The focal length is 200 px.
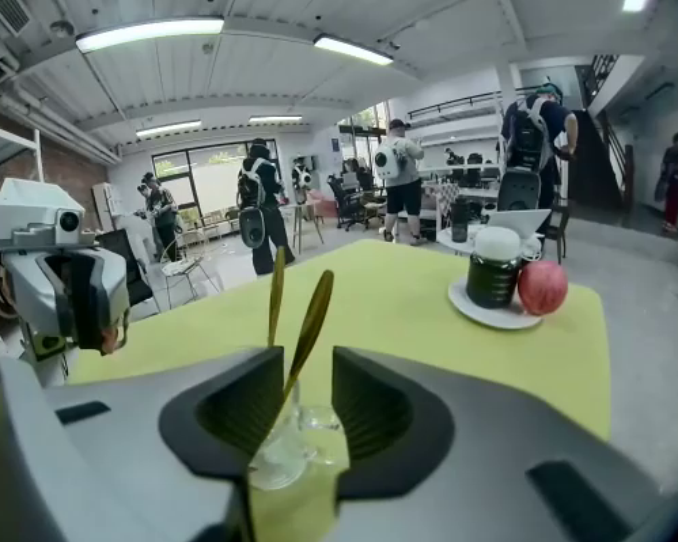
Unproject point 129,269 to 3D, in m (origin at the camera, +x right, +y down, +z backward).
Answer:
(-1.850, 0.044, -1.282)

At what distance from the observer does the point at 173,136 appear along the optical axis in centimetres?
299.5

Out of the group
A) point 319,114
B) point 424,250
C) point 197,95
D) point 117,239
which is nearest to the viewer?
point 424,250

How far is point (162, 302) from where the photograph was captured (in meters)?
1.828

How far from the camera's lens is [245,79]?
2.015 meters

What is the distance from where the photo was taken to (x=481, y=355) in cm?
21.1

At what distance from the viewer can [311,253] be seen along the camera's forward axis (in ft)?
9.209

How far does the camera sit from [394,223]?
279.5cm

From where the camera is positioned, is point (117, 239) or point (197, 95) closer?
point (117, 239)

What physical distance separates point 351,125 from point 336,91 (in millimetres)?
940

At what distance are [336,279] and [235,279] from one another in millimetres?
2255

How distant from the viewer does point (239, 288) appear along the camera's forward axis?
427mm

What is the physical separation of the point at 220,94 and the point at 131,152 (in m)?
2.666

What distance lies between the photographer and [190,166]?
3411 millimetres

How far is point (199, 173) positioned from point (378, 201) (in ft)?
12.747

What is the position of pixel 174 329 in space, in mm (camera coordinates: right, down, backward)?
(-292, 115, -298)

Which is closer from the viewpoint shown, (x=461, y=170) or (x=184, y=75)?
(x=184, y=75)

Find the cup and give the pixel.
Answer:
(284, 442)
